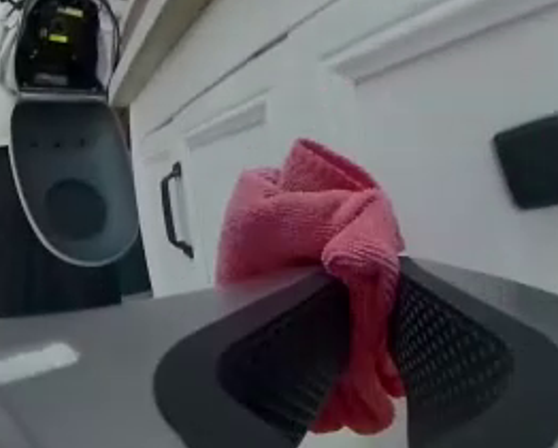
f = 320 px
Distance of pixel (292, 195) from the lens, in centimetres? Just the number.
10.8
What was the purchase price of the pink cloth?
The purchase price of the cloth cannot be determined from the photo.
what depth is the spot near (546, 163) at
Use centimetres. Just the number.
7.7
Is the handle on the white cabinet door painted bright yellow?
No, it is black.
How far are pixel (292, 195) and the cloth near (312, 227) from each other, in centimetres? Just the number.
1.2
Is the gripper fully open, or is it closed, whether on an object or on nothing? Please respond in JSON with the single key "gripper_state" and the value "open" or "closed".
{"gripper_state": "closed"}
